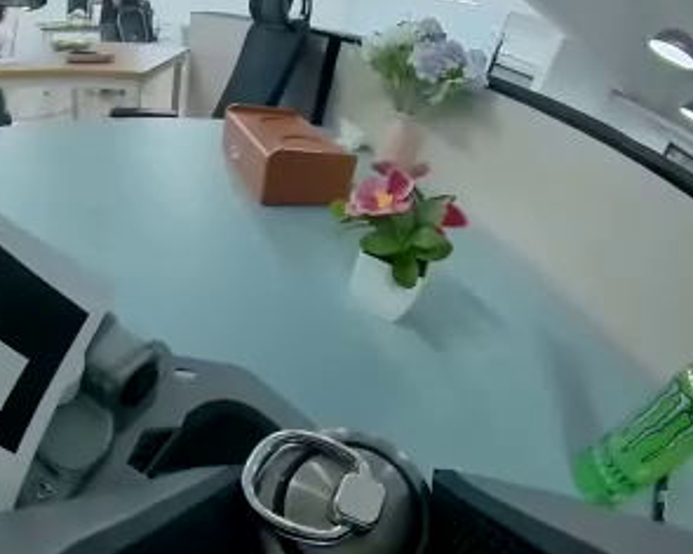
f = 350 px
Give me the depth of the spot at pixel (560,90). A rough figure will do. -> roughly 424 cm
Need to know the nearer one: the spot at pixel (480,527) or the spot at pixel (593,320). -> the spot at pixel (480,527)
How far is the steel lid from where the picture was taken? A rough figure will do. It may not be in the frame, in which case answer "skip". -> roughly 9 cm
